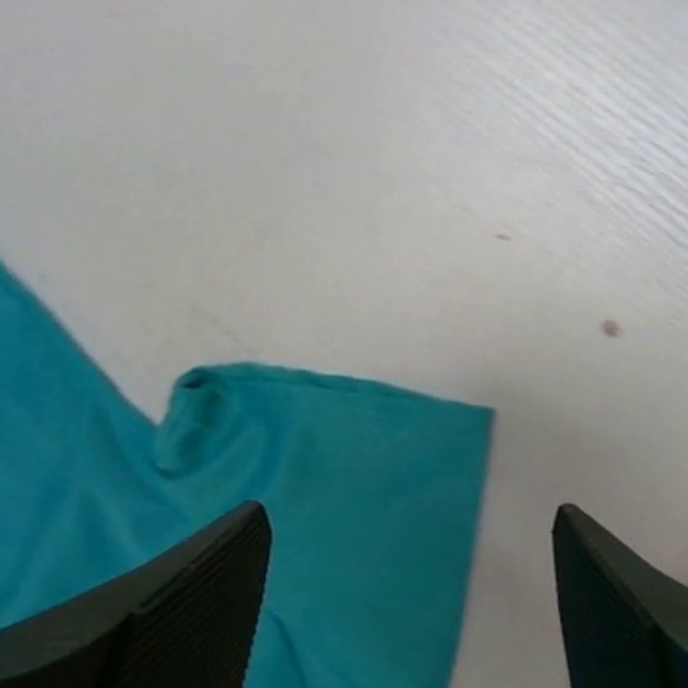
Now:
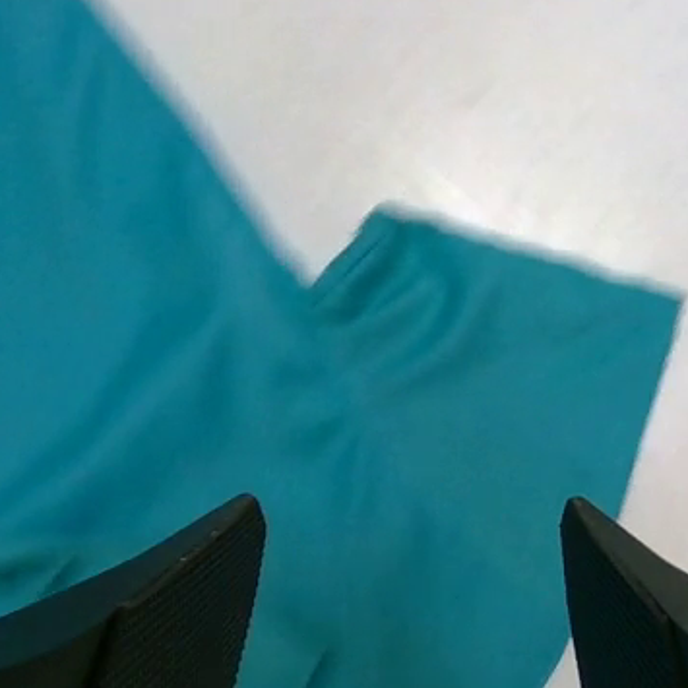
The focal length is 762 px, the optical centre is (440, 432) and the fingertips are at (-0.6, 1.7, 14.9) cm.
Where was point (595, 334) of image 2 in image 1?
[409, 458]
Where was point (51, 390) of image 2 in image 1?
out of view
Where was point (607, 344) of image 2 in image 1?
[422, 466]
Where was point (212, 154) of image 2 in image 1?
[58, 331]
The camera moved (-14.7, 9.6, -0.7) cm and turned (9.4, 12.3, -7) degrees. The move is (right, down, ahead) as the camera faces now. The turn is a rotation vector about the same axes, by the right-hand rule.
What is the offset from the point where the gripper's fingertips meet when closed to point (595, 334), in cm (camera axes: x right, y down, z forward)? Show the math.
In image 1: (409, 458)
Lens distortion: small
With the camera's turn undone = (409, 458) rotated by (-9.4, -12.3, 7) degrees = (228, 574)
Parallax in x = 228 - 595 = -367 px
Pixels from centre = 228 - 440 = -212 px
Depth = (focal length * move right - pixels from centre * move ahead) / parallax = (762 * (-14.7) - (-212) * (-0.7)) / (-367) = (-11201.4 - 148.4) / (-367) = -11349.8 / (-367) = 30.9 cm
Right of the camera = (x - centre x) * depth / focal length = (595 - 440) * 30.9 / 762 = 6.3 cm
Down from the camera = (y - centre y) * depth / focal length = (334 - 432) * 30.9 / 762 = -4.0 cm
Offset = (right, down, depth) - fingertips = (6.3, -4.0, 30.9) - (-0.6, 1.7, 14.9) = (6.9, -5.7, 16.0) cm
Between the fingers? no
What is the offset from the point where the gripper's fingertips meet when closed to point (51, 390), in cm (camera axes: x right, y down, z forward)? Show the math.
In image 1: out of view, so can't triangulate
Estimated depth ≈ 30.5 cm
Right of the camera = (x - centre x) * depth / focal length = (51 - 440) * 30.5 / 762 = -15.6 cm
Down from the camera = (y - centre y) * depth / focal length = (390 - 432) * 30.5 / 762 = -1.7 cm
Offset = (right, down, depth) - fingertips = (-15.6, -1.7, 30.5) - (-0.6, 1.7, 14.9) = (-15.0, -3.4, 15.6) cm
Between the fingers? no
